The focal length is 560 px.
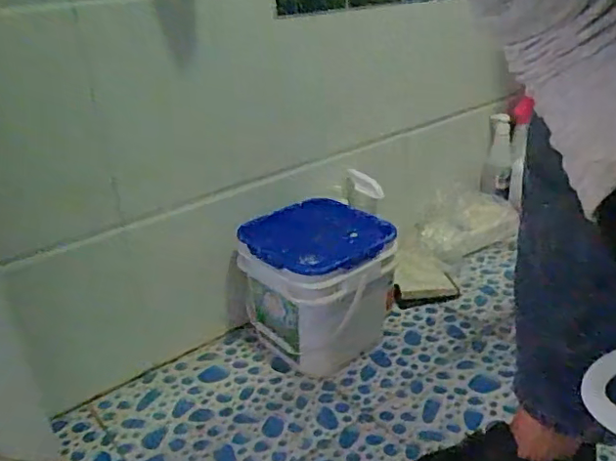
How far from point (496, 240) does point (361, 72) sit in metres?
0.472

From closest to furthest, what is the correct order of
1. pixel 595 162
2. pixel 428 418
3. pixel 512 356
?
pixel 595 162, pixel 428 418, pixel 512 356

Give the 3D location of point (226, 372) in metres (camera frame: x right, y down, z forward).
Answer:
(-0.135, 0.235, 0.920)

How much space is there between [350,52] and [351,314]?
24.70 inches

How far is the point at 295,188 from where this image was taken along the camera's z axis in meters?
1.093

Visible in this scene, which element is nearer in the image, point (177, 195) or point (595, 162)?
point (595, 162)

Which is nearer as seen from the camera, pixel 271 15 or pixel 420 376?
pixel 420 376

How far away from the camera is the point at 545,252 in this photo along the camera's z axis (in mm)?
548

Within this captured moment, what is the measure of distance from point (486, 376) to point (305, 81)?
0.672 m

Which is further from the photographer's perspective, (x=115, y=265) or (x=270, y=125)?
(x=270, y=125)

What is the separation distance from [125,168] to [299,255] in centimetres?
28.4

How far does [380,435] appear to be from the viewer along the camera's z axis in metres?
0.788

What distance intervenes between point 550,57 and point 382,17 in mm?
952

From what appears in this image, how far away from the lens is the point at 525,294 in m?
0.561

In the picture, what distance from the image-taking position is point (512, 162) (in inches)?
53.23

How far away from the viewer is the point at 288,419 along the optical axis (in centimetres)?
81.9

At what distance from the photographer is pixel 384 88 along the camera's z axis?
123.7 cm

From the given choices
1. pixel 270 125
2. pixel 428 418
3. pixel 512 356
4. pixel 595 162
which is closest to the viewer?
pixel 595 162

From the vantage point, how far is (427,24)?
1.262 meters

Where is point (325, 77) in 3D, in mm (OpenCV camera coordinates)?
(36, -322, 1175)

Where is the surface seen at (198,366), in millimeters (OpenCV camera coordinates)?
(-183, 227, 927)

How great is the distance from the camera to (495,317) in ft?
3.439

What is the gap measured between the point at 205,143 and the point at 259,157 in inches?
4.77
